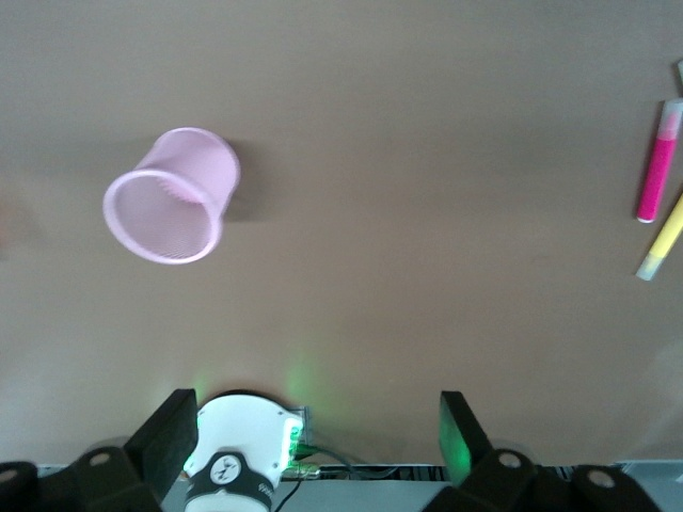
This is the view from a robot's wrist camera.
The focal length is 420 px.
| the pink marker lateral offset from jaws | right: 31.3 cm |
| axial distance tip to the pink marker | 23.7 cm |
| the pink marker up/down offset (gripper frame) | up: 16.1 cm |
